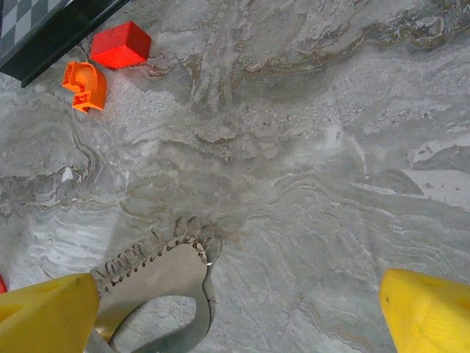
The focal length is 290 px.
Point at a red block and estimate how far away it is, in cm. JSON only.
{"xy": [120, 47], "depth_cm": 29.0}
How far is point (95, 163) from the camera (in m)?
0.316
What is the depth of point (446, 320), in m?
0.066
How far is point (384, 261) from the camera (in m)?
0.164
